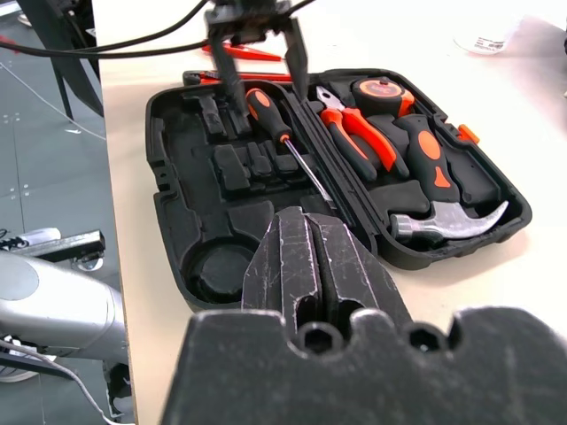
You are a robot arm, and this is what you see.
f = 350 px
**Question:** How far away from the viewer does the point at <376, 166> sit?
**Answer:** 0.312 m

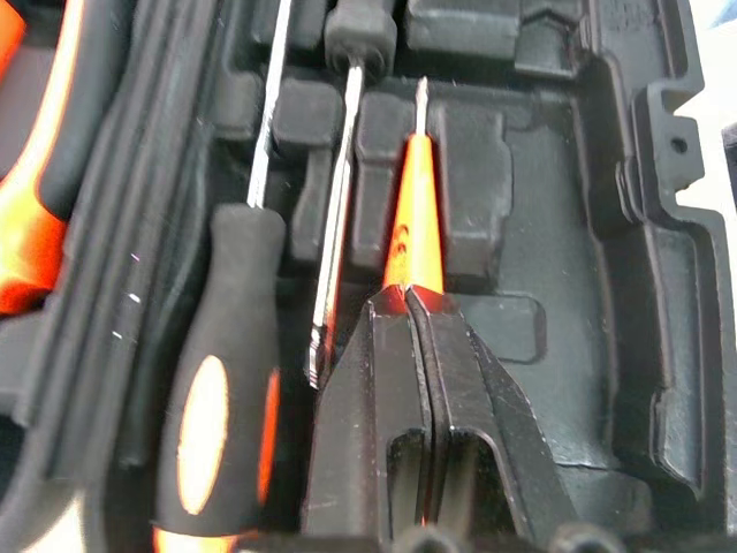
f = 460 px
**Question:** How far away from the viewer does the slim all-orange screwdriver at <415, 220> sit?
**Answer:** 0.116 m

